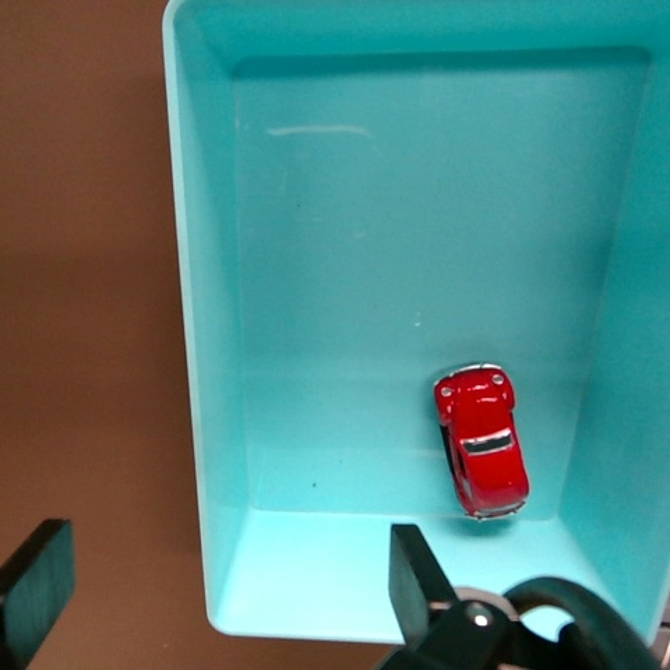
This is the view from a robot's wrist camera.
### For the fingers to point straight at the blue box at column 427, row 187, how much horizontal and vertical travel is needed?
A: left 4.0 in, then up 5.0 in
B: right 4.0 in, then down 5.0 in
C: right 4.0 in, then up 5.0 in
D: left 4.0 in, then down 5.0 in
C

### For the fingers to point straight at the glossy red beetle toy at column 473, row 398, how much horizontal and vertical travel is needed?
A: right 5.4 in, then up 0.1 in
B: left 5.4 in, then up 0.1 in
A

### How far should I advance the hand so its fingertips are level with the blue box?
A: 6.3 in
B: 12.9 in
C: 3.1 in
A

### Checking: how far is the glossy red beetle toy from my camera right now?
A: 20.1 in
B: 8.4 in
C: 13.0 in
D: 5.4 in
C

